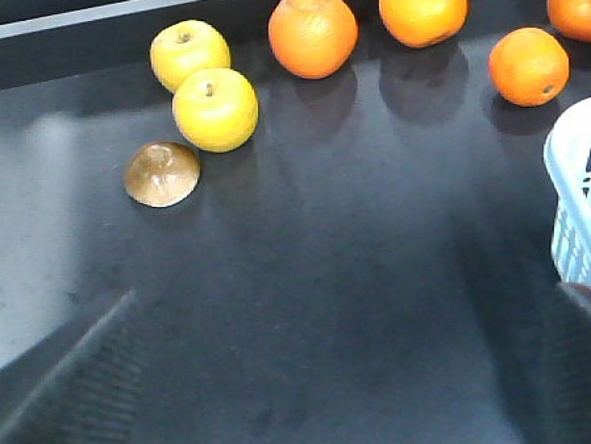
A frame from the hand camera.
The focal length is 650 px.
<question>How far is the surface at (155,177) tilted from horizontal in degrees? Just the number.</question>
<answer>27</answer>
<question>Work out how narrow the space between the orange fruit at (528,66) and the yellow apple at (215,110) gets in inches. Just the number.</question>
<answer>9.1</answer>
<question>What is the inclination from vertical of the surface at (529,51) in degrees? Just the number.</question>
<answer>70</answer>
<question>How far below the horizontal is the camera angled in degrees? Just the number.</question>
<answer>55</answer>
